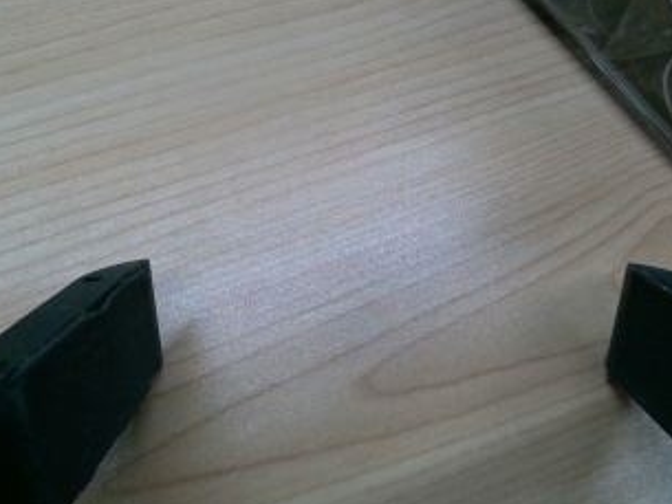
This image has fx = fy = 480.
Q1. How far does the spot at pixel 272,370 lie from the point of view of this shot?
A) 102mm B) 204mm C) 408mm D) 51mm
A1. A)

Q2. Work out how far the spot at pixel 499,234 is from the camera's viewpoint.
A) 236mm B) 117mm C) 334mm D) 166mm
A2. B)

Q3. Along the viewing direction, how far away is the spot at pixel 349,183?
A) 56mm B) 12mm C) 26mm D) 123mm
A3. D)

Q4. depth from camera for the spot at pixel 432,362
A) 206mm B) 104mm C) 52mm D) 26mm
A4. B)

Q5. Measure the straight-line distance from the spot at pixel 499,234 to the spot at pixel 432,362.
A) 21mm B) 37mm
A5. B)

